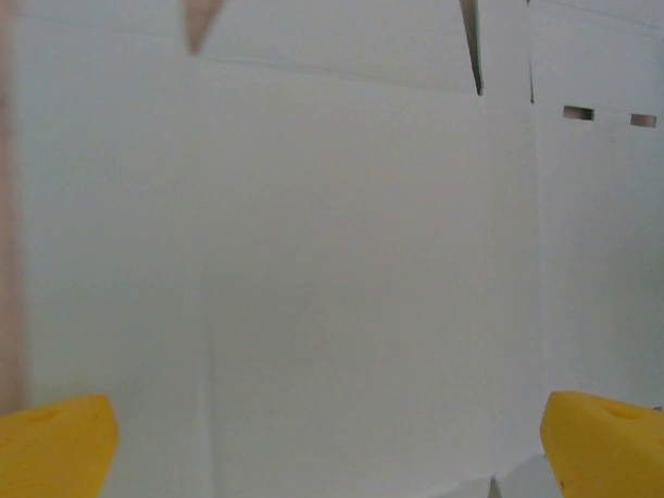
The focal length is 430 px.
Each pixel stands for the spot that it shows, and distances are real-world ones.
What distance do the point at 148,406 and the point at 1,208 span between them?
0.06m

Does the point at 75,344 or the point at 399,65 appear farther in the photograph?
the point at 399,65

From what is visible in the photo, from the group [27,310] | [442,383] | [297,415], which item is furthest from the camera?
[442,383]

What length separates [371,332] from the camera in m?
0.13

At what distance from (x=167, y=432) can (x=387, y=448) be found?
67 mm

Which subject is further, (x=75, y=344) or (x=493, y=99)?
(x=493, y=99)

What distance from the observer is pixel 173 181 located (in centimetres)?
11.4

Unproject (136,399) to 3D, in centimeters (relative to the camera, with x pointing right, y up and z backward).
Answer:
(-4.7, -3.6, -10.1)

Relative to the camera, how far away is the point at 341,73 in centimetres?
13.0

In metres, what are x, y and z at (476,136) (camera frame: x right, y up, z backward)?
(0.051, 0.040, -0.153)

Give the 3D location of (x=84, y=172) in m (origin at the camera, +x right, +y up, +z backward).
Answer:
(-0.061, 0.019, -0.104)

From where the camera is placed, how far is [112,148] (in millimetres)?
107

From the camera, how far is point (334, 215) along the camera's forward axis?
0.13 meters

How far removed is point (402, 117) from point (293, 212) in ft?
0.17

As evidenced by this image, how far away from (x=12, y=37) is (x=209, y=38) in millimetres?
45

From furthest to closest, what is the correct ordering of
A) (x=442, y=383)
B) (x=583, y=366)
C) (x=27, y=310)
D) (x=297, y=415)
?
(x=583, y=366)
(x=442, y=383)
(x=297, y=415)
(x=27, y=310)

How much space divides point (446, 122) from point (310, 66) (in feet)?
0.17

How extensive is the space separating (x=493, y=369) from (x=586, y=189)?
9.0cm

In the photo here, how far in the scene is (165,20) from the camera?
0.11m

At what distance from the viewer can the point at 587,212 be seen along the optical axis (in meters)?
0.18

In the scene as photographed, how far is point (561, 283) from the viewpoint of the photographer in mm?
174

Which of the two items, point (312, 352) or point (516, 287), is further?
point (516, 287)

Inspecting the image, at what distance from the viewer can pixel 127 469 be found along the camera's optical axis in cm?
10.0
